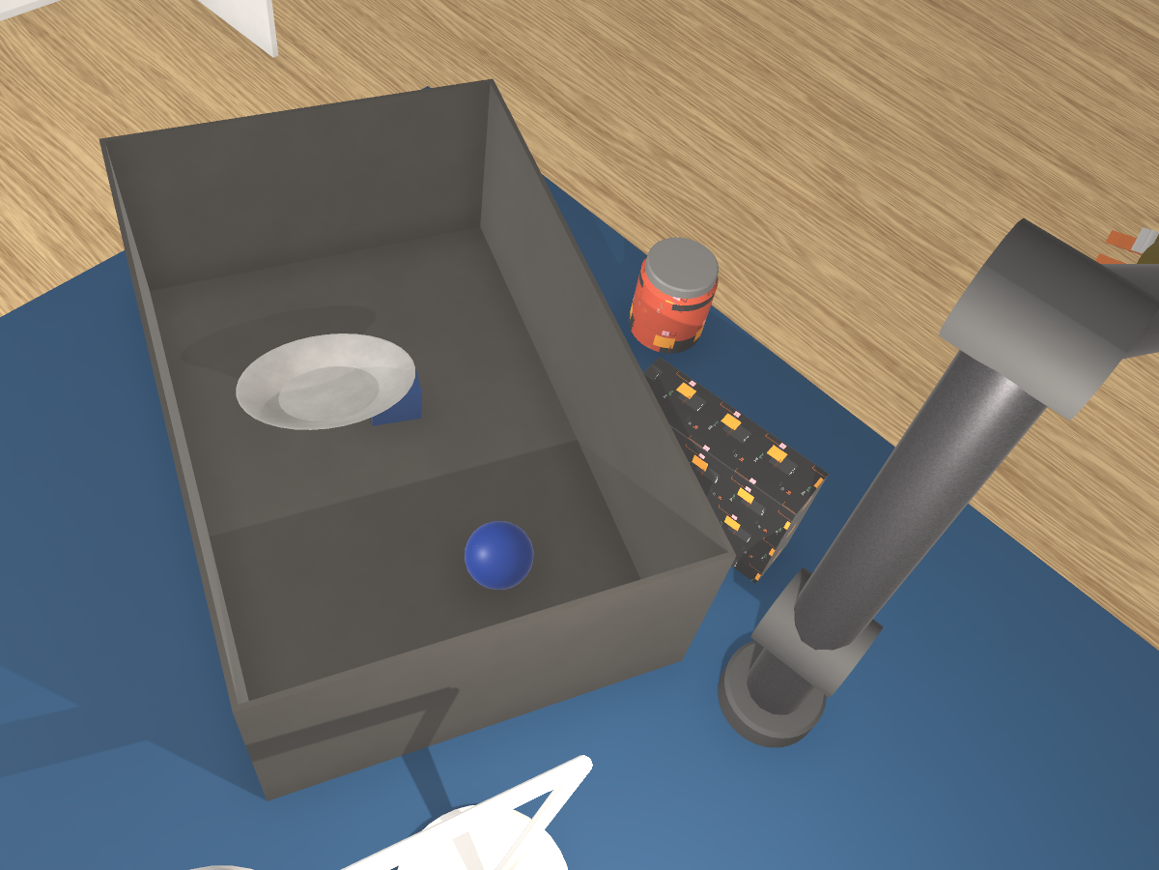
1. Do you think the jar @ (673,295) or the ball @ (498,555) is closer to the camera? Answer in a sentence.
The ball is nearer the lens.
2. How far apart are the plate @ (325,381) and point (883,229) in real space, point to point? Tell me briefly.
Roughly 1582 mm.
3. camera distance: point (515,812) less than the plate @ (325,381)?
yep
4. Is the distance from the camera to point (1034,369) smaller than the distance from the camera to point (883,229)?
yep
5. Say the depth of point (281,362). Tell me briefly.
1150 mm, roughly.
6. Any idea how far the ball @ (498,555) is from point (1034,369)? Tell me briefly.
About 585 mm.
7. How far apart are the jar @ (673,295) and point (261,465) in real space, point to point? Tell me briefly.
Roughly 471 mm in a straight line.
8. Please estimate how far point (281,362) lies from point (76,529). Tell me briefly.
Around 256 mm, point to point.
